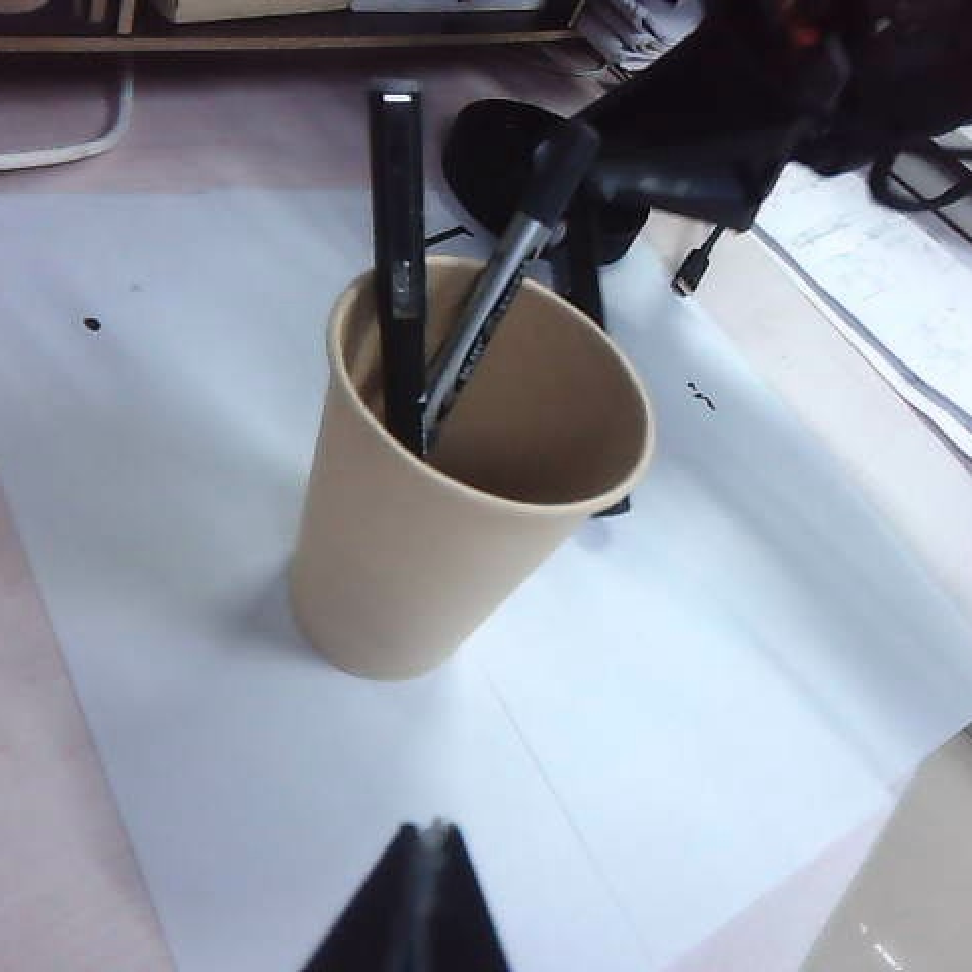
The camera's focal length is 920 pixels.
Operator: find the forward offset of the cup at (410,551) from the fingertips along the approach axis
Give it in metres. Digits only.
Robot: 0.100
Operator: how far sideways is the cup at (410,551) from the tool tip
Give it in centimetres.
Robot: left 1.6
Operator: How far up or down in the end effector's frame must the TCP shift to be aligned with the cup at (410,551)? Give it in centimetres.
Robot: down 2.8
